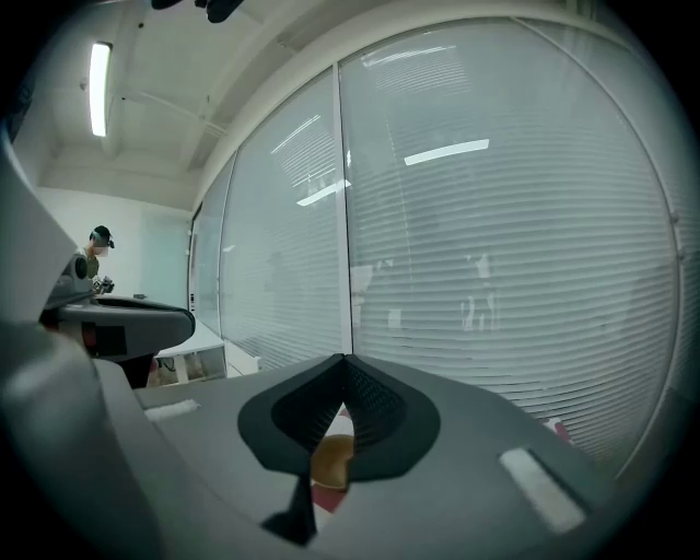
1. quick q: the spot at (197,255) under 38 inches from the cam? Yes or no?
No.
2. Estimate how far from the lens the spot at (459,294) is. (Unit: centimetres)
The z-distance from the camera to the spot at (459,294) is 30.6 centimetres.
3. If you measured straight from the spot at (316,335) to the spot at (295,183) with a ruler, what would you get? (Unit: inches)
From the spot at (316,335) to the spot at (295,183) it is 22.4 inches.
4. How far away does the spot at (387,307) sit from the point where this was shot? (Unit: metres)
From the viewpoint of this photo, the spot at (387,307) is 0.390 metres away.
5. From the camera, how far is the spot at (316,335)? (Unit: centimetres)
From the viewpoint of this photo, the spot at (316,335) is 50.1 centimetres away.
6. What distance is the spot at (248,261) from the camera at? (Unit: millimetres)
In camera coordinates, the spot at (248,261) has a depth of 743 millimetres.
